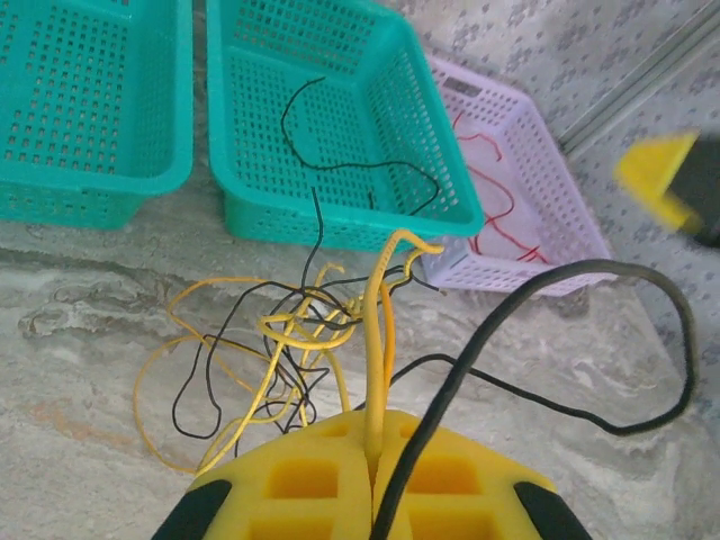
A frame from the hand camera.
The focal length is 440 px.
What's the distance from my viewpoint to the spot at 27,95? The spot at 27,95 sits about 38.1 cm away.
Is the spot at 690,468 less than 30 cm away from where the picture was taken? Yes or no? no
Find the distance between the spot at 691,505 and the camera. That's 53.2 cm.
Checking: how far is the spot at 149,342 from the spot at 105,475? Estimated: 9.4 cm.
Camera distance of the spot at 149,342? 33.4 cm from the camera.
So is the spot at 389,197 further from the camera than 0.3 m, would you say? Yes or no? yes
